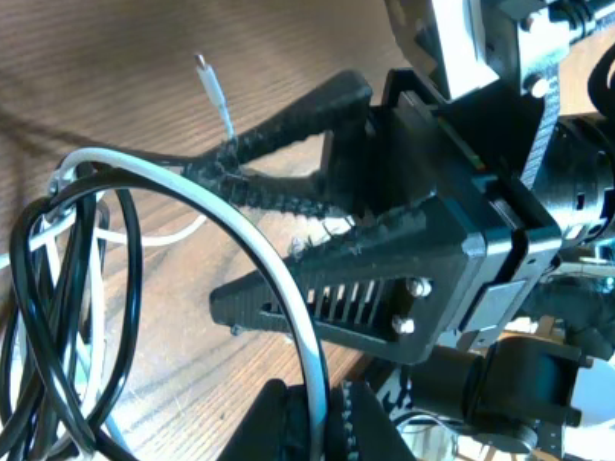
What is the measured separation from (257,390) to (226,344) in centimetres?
4.9

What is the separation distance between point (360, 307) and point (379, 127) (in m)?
0.073

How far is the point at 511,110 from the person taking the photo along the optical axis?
153 millimetres

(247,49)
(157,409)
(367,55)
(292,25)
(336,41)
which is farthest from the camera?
(367,55)

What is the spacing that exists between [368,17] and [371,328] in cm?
34.3

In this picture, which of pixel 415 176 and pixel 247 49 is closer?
pixel 415 176

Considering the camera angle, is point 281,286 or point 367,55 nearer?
point 281,286

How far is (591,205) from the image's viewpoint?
175mm

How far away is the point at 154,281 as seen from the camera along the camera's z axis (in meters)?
0.280

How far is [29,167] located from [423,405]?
1.176 feet

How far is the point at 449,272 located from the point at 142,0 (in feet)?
0.722

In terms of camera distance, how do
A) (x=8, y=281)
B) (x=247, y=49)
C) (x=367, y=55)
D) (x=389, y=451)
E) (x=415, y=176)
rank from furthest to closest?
(x=367, y=55), (x=247, y=49), (x=8, y=281), (x=415, y=176), (x=389, y=451)

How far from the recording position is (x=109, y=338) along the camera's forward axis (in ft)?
0.848

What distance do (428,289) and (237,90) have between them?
21.7 centimetres

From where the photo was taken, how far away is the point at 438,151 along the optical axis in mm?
164

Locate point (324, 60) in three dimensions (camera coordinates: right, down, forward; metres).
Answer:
(0.013, -0.132, 0.384)

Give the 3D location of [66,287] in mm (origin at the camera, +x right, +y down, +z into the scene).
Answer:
(-82, 19, 170)

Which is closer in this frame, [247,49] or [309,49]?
[247,49]

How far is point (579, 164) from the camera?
17.4cm

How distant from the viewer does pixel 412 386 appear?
44.0 centimetres

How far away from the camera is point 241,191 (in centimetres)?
19.9

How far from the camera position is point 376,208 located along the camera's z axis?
20.2 centimetres

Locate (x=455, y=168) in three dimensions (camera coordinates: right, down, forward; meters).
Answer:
(0.048, -0.020, 0.158)
